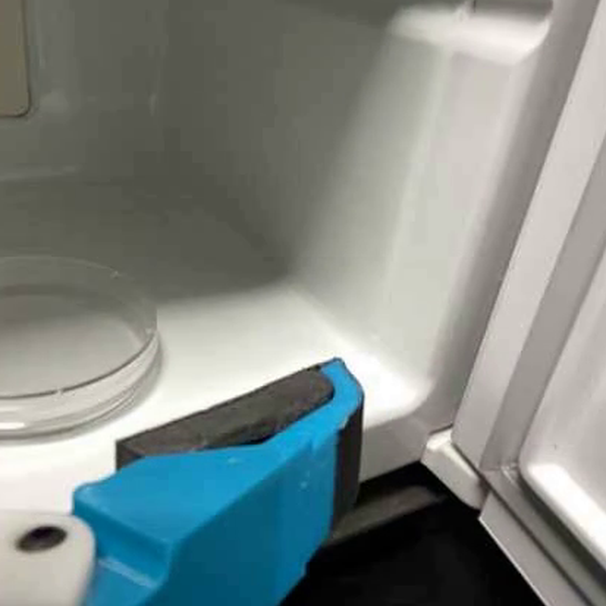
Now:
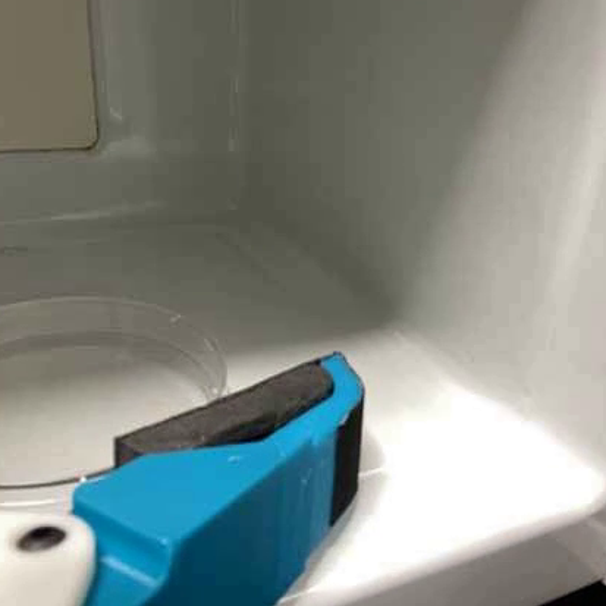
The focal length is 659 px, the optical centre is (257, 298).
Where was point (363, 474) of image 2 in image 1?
hidden
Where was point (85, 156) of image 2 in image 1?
[19, 121]
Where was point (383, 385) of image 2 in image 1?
[277, 327]
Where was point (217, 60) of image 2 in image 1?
[140, 39]
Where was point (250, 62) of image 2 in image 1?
[169, 42]
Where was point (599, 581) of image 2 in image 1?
[417, 461]
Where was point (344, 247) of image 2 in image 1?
[248, 214]
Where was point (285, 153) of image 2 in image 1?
[200, 128]
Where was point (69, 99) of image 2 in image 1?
[5, 69]
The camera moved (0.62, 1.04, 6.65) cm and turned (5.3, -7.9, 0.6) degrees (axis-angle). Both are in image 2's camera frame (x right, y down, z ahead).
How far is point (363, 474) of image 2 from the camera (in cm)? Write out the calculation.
In image 1: hidden, so can't triangulate
Estimated depth ≈ 18.3 cm
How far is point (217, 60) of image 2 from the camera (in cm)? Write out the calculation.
In image 1: (140, 39)
Lens distortion: small
Corrected for the turn = (140, 39) rotated by (-5.3, 7.9, -0.6) degrees = (232, 111)
Disparity in y = 111 − 60 = 51 px
Pixels from centre = 111 − 298 = -187 px
Depth = (focal length × move down − pixels from centre × move ahead) / disparity = (659 × 1.04 − (-187) × 6.65) / 51 = (685.36 − (-1243.55)) / 51 = 1928.91 / 51 = 37.8 cm
